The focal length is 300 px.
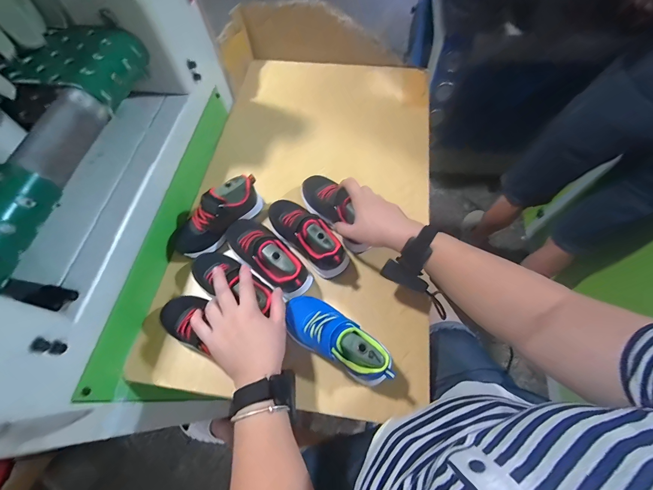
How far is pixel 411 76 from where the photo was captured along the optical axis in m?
0.76

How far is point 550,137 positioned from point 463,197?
0.68 metres

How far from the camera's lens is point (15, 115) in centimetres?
49.2

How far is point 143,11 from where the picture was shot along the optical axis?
1.477 ft

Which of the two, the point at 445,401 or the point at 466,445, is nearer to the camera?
the point at 466,445

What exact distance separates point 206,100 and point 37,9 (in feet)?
0.83

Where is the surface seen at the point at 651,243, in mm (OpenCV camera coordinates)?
(754, -2, 698)

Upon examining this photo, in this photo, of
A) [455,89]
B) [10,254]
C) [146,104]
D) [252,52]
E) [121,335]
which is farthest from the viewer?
[455,89]

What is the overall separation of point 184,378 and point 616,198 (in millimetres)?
994

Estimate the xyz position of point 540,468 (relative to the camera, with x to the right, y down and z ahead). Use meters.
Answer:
(0.148, 0.154, 0.208)

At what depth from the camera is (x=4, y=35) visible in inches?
15.77

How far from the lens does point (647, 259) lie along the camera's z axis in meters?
0.71

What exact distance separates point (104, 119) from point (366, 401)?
22.19 inches

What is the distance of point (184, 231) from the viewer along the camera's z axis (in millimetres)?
538

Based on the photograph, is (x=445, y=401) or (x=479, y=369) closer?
(x=445, y=401)

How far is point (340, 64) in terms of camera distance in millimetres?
781

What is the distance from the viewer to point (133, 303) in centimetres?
49.4

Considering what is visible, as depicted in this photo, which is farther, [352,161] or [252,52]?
[252,52]

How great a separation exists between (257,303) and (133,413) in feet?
0.99

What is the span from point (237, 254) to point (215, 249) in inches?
1.66

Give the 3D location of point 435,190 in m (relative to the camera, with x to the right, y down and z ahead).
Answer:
(0.530, -0.267, 1.469)

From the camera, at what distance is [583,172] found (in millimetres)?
765

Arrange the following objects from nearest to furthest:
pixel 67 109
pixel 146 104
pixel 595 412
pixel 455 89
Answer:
pixel 595 412
pixel 67 109
pixel 146 104
pixel 455 89
